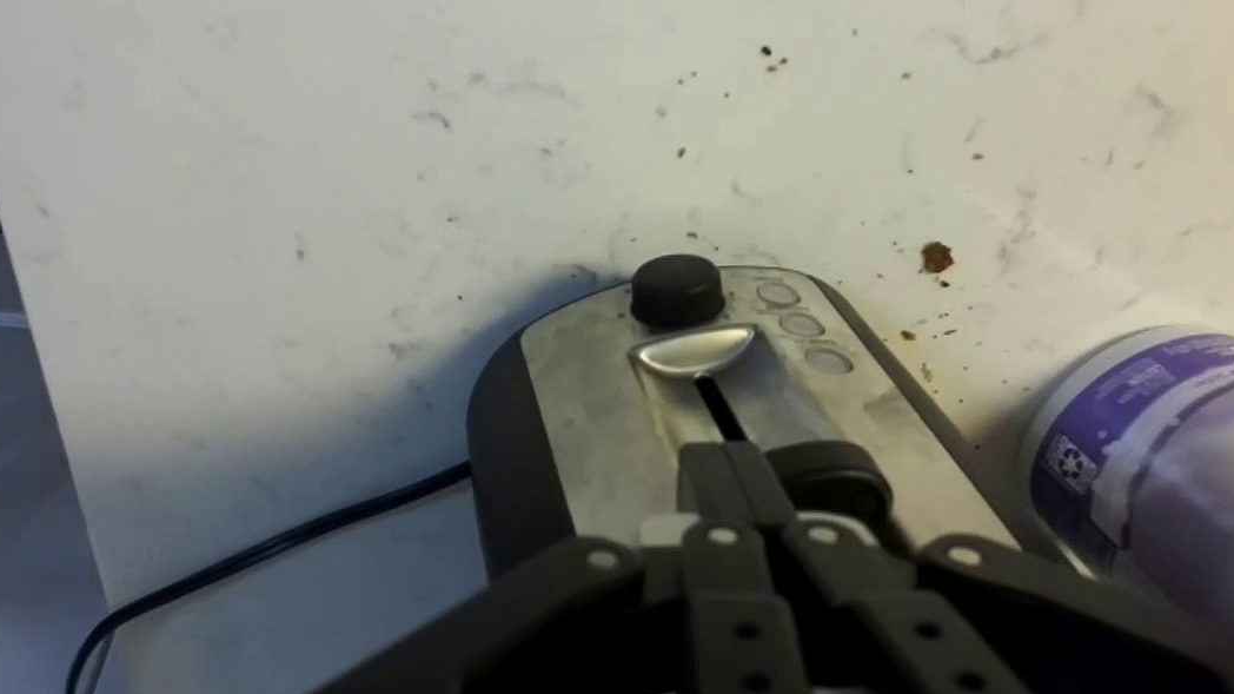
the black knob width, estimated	3 centimeters
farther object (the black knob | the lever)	The black knob
